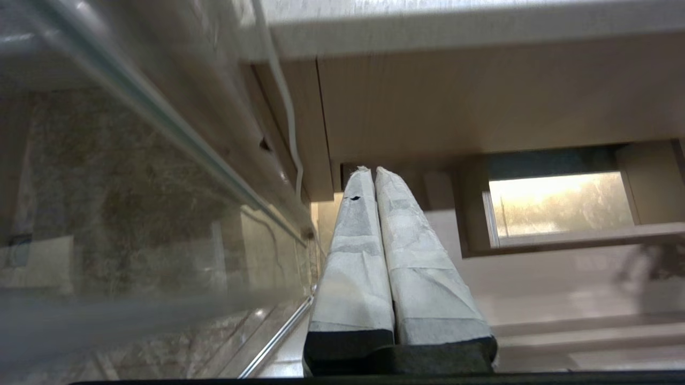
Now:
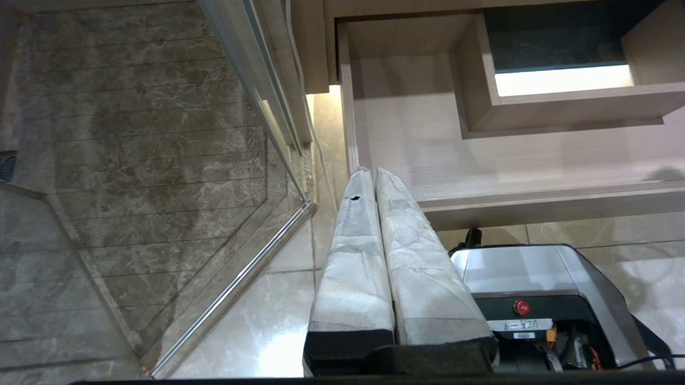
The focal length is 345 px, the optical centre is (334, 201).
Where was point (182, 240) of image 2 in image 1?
[192, 331]
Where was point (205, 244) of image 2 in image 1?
[213, 334]
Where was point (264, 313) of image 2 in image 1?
out of view
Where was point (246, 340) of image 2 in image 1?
out of view
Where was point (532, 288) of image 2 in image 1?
out of view
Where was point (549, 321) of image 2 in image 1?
out of view
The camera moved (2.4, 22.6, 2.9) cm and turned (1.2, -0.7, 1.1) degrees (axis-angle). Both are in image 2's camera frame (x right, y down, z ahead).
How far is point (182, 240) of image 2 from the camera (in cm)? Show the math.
Match in image 1: (192, 331)
Lens distortion: small
With the camera's turn undone = (192, 331) rotated by (-1.2, 0.7, -1.1) degrees = (198, 341)
Parallax in y = 341 - 240 = 101 px
Pixels from centre = 341 - 201 = 140 px
Depth = (focal length · move down - pixels from centre · move ahead) / parallax = (345 · 22.6 - 140 · 2.9) / 101 = (7797 - 406) / 101 = 7391 / 101 = 73.2 cm
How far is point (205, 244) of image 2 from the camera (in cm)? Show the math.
Match in image 1: (213, 334)
Lens distortion: small
With the camera's turn undone = (213, 334) rotated by (-1.2, 0.7, -1.1) degrees = (219, 344)
Parallax in y = 344 - 244 = 100 px
Pixels from centre = 344 - 201 = 143 px
Depth = (focal length · move down - pixels from centre · move ahead) / parallax = (345 · 22.6 - 143 · 2.9) / 100 = (7797 - 414.7) / 100 = 7382.3 / 100 = 73.8 cm
